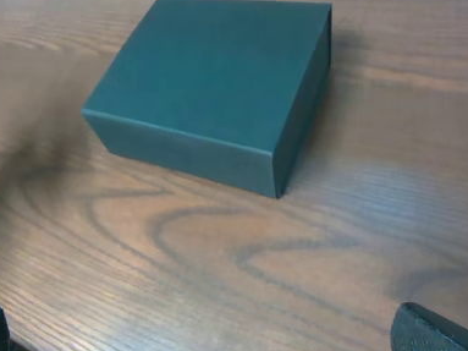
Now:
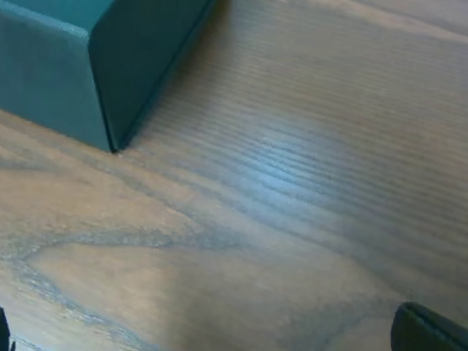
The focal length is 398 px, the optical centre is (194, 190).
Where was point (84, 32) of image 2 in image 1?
[270, 153]
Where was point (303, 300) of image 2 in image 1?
[397, 271]
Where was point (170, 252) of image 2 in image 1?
[318, 250]
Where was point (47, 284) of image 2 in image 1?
[256, 271]
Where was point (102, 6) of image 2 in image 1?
[276, 139]
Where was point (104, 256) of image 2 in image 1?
[282, 255]
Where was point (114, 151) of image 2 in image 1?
[277, 197]
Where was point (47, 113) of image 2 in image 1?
[240, 182]
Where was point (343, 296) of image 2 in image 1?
[421, 267]
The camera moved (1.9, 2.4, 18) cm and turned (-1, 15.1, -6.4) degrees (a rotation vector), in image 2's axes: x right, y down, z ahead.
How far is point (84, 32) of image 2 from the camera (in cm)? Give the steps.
Match in image 1: (270, 153)
Lens distortion: small
Without the rotation = (270, 153) rotated by (1, -15.1, 6.4) degrees = (168, 149)
Shift in y = 149 - 32 = 117 px
Pixels from centre = 149 - 190 = -41 px
Depth = (focal length × move down - pixels from centre × move ahead) / shift = (398 × 2.4 - (-41) × 18) / 117 = (955.2 - (-738)) / 117 = 1693.2 / 117 = 14.5 cm
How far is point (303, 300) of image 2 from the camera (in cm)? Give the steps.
Match in image 1: (397, 271)
Lens distortion: small
Without the rotation = (397, 271) rotated by (1, -15.1, 6.4) degrees = (269, 272)
Shift in x = 269 - 303 = -34 px
Pixels from centre = 269 - 194 = 75 px
Depth = (focal length × move right - pixels from centre × move ahead) / shift = (398 × 1.9 - 75 × 18) / (-34) = (756.2 - 1350) / (-34) = -593.8 / (-34) = 17.5 cm
